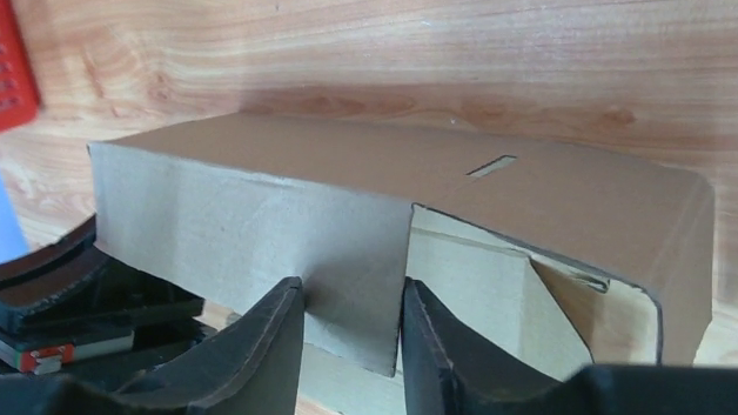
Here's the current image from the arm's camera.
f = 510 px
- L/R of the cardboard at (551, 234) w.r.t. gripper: right
